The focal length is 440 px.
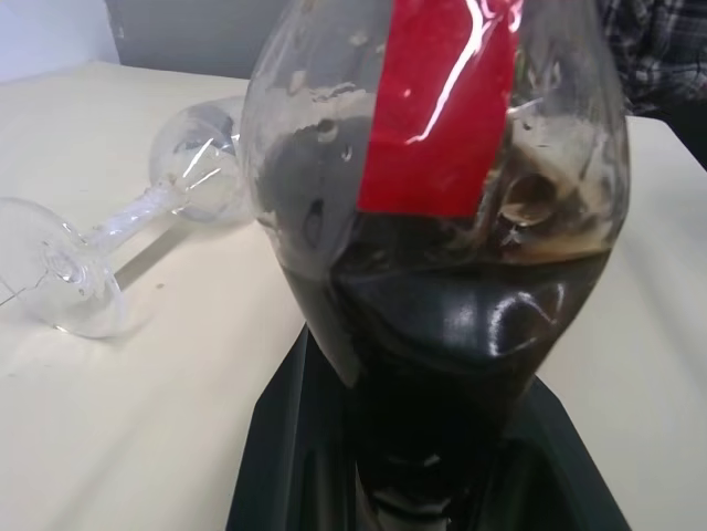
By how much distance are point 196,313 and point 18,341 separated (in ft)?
0.251

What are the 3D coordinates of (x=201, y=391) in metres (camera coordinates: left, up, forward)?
(0.060, -0.049, 0.172)

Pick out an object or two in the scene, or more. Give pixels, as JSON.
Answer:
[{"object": "wine glass", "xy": [187, 183]}]

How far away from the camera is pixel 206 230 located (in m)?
0.266

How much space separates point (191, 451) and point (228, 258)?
0.117 metres

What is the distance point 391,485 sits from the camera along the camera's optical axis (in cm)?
6.5

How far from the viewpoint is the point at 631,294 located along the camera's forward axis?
0.218m

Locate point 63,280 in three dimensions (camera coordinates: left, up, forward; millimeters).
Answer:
(123, -5, 182)

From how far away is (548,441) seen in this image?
0.062 m

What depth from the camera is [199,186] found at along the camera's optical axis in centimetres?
23.3

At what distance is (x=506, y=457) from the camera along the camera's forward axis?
64 millimetres

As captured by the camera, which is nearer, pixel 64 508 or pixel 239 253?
pixel 64 508

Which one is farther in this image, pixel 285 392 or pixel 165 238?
pixel 165 238

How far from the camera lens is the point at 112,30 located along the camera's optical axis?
653mm

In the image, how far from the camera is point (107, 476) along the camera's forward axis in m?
0.144

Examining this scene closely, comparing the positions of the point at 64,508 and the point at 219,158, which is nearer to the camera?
the point at 64,508
